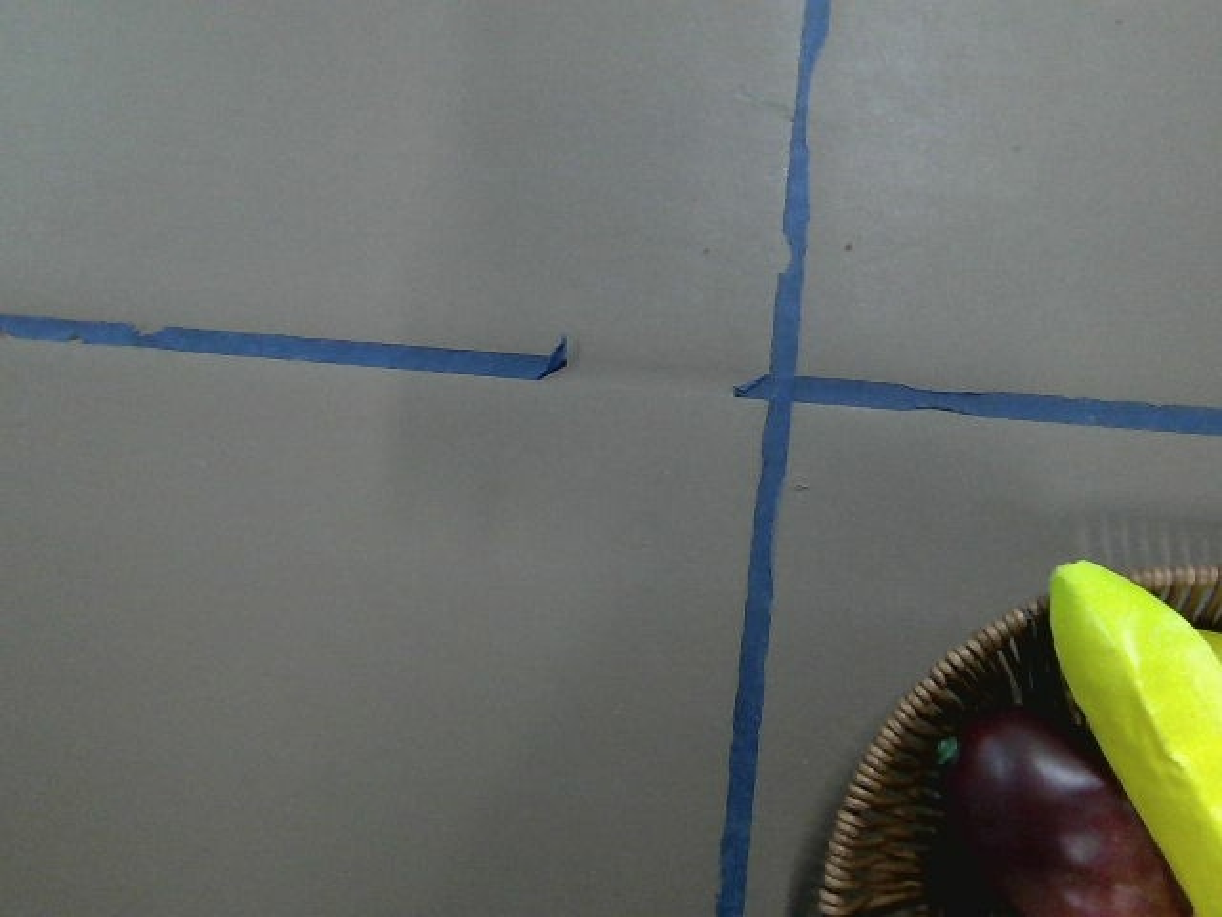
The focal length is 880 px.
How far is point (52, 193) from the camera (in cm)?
38.8
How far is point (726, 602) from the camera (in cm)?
33.0
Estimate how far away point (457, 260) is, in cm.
36.1
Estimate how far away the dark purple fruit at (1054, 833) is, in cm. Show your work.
Real size ~ 4.7 cm
Edges: (984, 876), (1123, 792)
Apparent size = sqrt((1123 - 984)**2 + (876 - 792)**2) = 162 px
Depth = focal length * real size / apparent size = 880 * 4.7 / 162 = 25.5 cm
